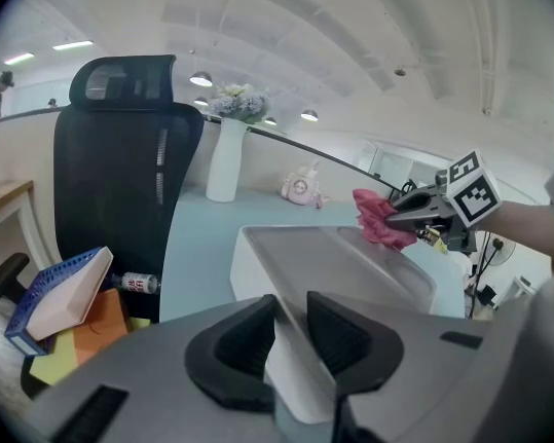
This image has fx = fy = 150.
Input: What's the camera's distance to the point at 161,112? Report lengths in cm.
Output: 30.8
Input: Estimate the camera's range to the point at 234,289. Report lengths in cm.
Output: 17.9
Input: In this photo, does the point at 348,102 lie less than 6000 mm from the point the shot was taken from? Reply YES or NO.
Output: YES
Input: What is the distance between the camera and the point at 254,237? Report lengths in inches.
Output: 6.3
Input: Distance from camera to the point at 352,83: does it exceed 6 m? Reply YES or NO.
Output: NO
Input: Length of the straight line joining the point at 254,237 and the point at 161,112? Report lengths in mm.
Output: 442
